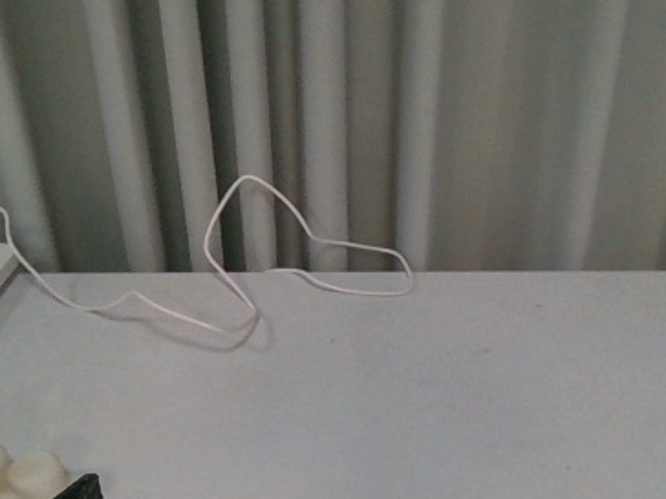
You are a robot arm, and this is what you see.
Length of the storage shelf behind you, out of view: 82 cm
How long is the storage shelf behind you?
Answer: The storage shelf is 82 cm long.
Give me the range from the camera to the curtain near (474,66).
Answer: Roughly 57.9 cm
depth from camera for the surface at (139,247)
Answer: Roughly 63.7 cm
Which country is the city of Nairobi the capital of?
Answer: Nairobi is the capital of Kenya.
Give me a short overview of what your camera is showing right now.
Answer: A pale, mostly empty flat surface fills the lower part of the view, with a thin white cord looping across its far left side. Behind it hangs a greyish curtain with vertical folds. A cream-coloured rounded object and something dark peek in at the bottom left corner.
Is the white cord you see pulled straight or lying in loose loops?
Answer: The white cord is lying in loose loops.
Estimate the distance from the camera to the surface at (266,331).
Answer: Roughly 52.0 cm
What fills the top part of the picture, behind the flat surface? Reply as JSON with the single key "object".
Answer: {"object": "curtain"}
